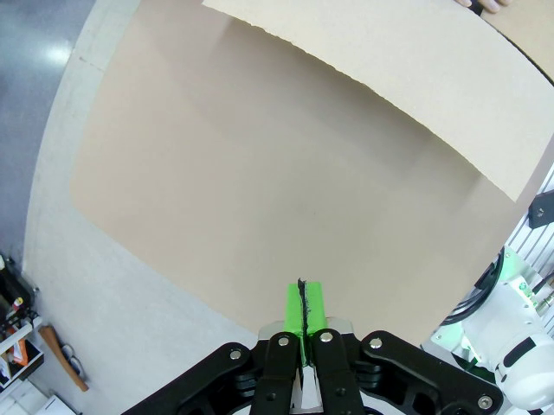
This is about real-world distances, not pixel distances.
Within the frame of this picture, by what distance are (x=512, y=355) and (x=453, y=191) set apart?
0.278 meters

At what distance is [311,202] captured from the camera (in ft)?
1.235

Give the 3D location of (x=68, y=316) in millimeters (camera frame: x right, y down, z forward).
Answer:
(-1453, 746, 1786)

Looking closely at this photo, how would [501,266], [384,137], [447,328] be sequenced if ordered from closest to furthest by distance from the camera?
[384,137]
[501,266]
[447,328]

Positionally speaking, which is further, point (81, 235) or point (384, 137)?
point (81, 235)

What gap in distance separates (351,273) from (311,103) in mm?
218

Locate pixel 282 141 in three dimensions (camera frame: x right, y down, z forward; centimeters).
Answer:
(0.9, -8.1, 36.3)

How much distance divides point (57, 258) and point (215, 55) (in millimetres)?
1934

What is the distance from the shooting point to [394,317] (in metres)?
0.396

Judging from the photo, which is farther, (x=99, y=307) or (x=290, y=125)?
(x=99, y=307)

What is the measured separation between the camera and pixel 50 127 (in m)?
1.438

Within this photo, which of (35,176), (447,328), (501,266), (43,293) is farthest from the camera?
(43,293)

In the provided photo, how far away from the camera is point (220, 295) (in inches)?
17.18

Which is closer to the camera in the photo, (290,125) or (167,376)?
(290,125)

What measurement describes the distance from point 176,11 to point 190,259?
13.53 inches

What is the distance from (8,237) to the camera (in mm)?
1772

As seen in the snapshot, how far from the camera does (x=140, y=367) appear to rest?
1.742 metres

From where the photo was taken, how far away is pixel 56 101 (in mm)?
1392

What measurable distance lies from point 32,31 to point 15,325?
2.109 m

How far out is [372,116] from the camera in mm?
336

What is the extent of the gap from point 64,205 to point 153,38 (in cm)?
160.2

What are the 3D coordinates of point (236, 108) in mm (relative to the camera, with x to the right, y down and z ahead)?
(-46, -123, 362)

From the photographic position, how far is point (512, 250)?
0.471 m
